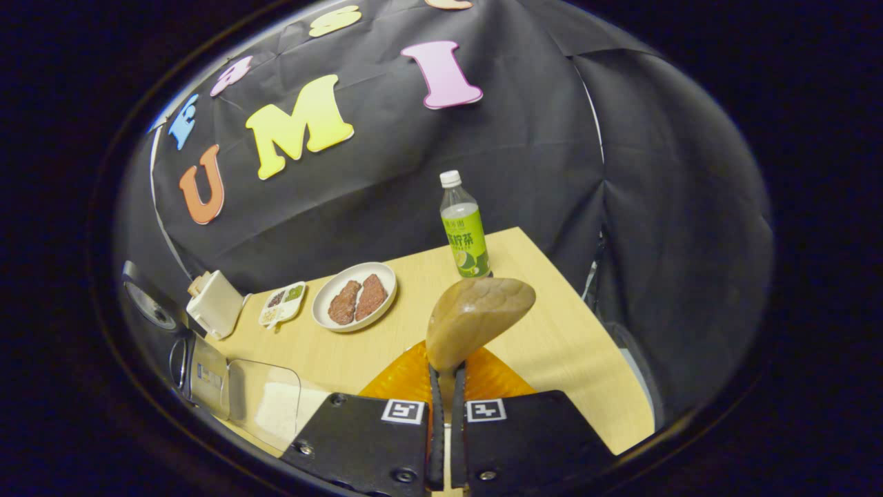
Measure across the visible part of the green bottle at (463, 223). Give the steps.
True span ~ 5.6 cm
Edge pixels: (444, 228), (480, 220)
Span in the image = sqrt((480 - 444)**2 + (228 - 220)**2) = 37 px
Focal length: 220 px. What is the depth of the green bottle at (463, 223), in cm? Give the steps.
Depth = focal length * true span / span in the image = 220 * 5.6 / 37 = 33.3 cm
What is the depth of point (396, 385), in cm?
8.6
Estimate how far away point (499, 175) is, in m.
0.593
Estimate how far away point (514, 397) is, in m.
0.066
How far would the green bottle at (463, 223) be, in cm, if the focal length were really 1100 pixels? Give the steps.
Depth = focal length * true span / span in the image = 1100 * 5.6 / 37 = 166.5 cm
